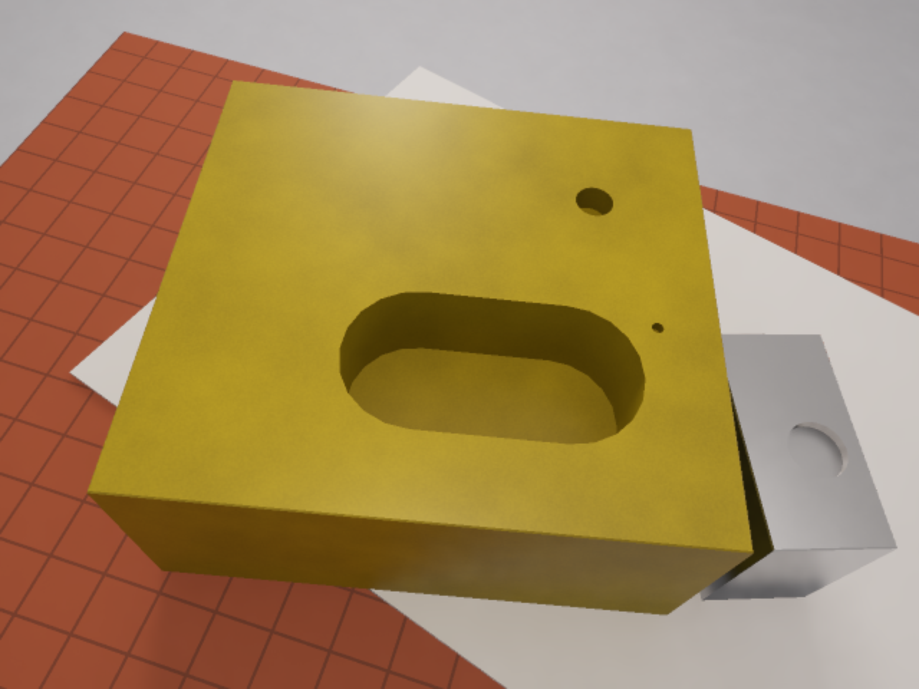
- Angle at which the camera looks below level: 58°
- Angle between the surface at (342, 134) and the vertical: 90°
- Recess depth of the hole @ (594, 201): 1.1 centimeters
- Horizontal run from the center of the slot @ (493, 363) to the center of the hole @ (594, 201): 8.3 centimeters
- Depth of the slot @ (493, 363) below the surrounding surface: 3.6 centimeters
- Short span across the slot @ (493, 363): 5.2 centimeters
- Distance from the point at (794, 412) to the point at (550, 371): 8.6 centimeters
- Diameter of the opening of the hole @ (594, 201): 1.4 centimeters
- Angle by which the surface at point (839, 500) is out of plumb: 90°
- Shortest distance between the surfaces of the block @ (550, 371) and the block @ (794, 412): 0.5 centimeters
